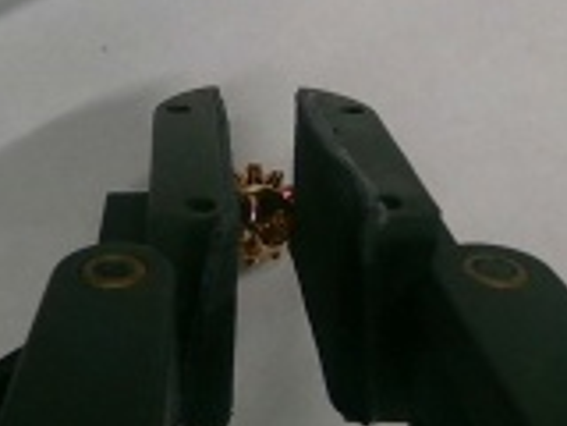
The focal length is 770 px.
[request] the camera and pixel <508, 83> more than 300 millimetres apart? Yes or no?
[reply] No.
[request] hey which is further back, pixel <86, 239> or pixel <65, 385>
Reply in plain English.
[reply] Pixel <86, 239> is further away.
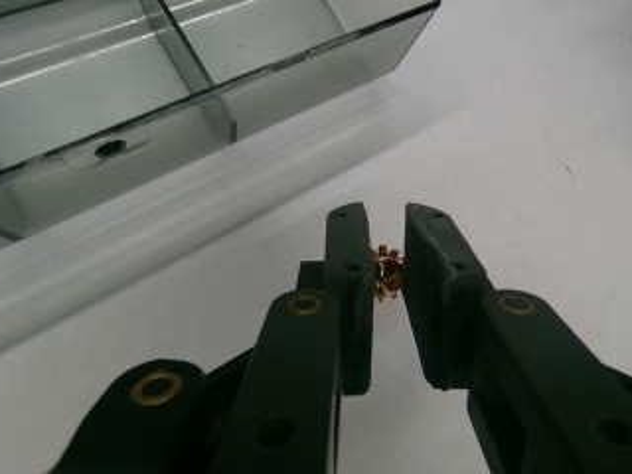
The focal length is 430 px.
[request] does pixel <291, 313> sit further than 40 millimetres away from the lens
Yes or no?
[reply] Yes.
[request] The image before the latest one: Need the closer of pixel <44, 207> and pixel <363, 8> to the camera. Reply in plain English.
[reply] The closer one is pixel <44, 207>.
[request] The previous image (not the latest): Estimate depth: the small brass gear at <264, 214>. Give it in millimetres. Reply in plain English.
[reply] About 100 millimetres from the camera.
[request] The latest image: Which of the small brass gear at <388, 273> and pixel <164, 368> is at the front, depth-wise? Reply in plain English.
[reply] That's pixel <164, 368>.
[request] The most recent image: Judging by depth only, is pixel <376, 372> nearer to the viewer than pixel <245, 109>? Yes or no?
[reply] No.
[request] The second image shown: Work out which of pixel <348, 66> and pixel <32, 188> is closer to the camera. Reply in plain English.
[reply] Pretty sure it's pixel <32, 188>.
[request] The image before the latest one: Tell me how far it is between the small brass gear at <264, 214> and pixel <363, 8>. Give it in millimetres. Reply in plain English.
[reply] Close to 45 millimetres.
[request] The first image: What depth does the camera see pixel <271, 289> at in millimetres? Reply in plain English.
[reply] I'd estimate 106 millimetres.
